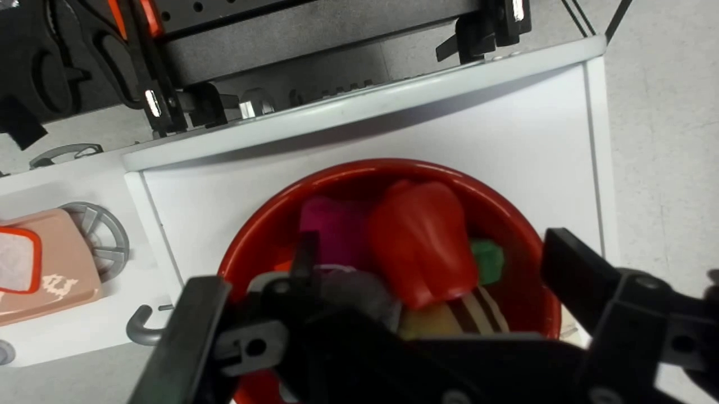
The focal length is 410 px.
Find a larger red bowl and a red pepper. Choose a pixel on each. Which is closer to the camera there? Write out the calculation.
Larger red bowl: at (358, 180), depth ≈ 18.3 cm
Red pepper: at (418, 230), depth ≈ 15.7 cm
Depths: 15.7 < 18.3
Closer to the camera: red pepper
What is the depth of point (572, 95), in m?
0.208
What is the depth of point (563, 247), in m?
0.147
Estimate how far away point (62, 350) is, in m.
0.667
